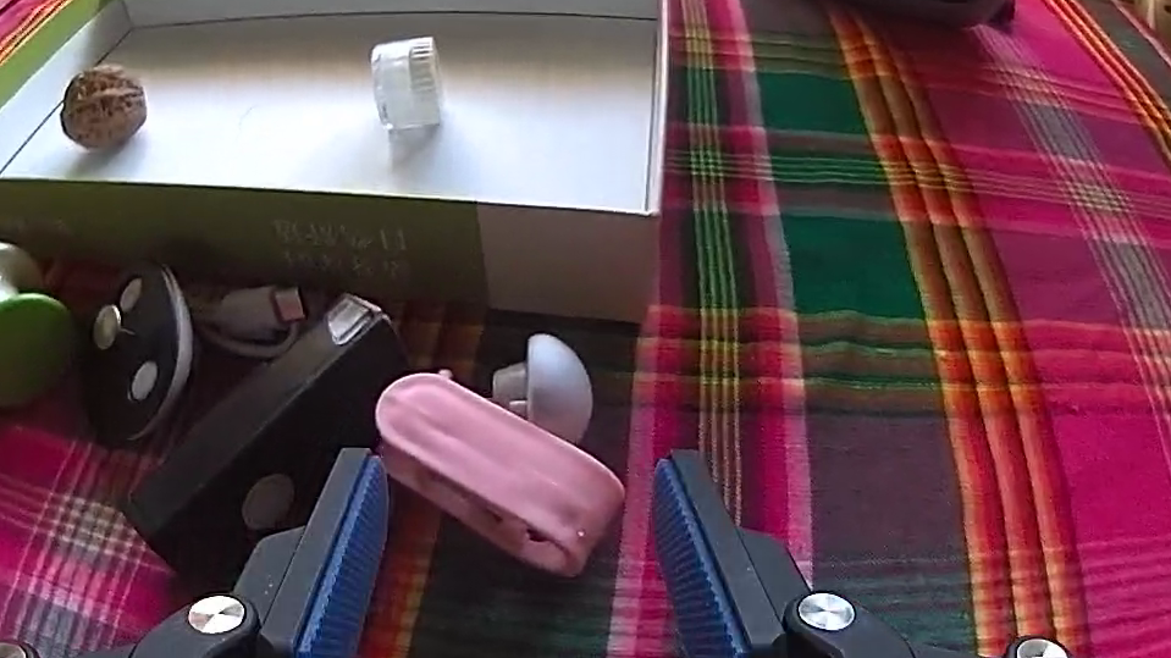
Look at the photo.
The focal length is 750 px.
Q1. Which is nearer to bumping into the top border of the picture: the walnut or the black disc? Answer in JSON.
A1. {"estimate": "the walnut"}

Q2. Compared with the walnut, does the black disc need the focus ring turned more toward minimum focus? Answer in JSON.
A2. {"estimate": "yes"}

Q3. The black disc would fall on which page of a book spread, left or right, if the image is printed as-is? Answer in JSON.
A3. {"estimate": "left"}

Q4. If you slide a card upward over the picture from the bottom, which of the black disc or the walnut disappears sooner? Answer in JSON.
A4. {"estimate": "the black disc"}

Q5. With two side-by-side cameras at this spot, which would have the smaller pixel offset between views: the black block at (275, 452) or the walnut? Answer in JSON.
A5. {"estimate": "the walnut"}

